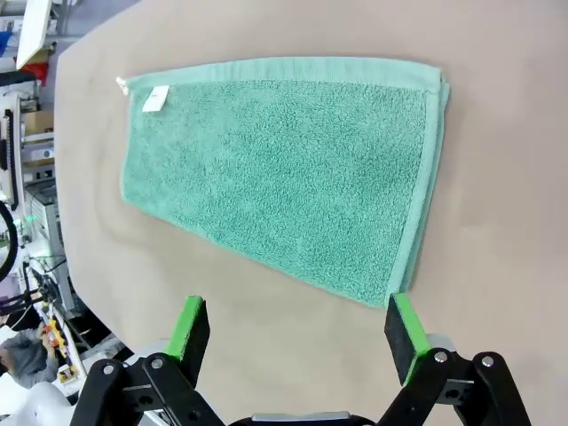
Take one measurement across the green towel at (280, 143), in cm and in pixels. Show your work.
Actual span: about 16.8 cm
Endpoints: (265, 263), (291, 58)
Span in pixels = sqrt((291 - 265)^2 + (263 - 58)^2) = 207 px
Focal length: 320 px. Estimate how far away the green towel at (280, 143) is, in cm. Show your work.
Depth = focal length * actual span / span in pixels = 320 * 16.8 / 207 = 26.0 cm
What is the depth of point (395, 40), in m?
0.183
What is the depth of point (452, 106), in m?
0.174
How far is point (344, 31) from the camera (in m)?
0.201
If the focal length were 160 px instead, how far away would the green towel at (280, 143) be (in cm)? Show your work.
Depth = focal length * actual span / span in pixels = 160 * 16.8 / 207 = 13.0 cm
